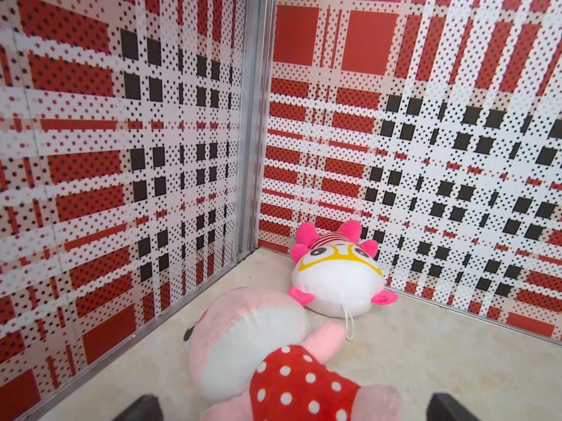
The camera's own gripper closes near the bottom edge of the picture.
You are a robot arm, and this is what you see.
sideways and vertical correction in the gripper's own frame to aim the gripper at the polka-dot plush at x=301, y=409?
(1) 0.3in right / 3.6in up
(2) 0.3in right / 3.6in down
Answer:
2
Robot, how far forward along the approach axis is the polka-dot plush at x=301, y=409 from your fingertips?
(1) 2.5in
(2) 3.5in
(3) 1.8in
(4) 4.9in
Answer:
1
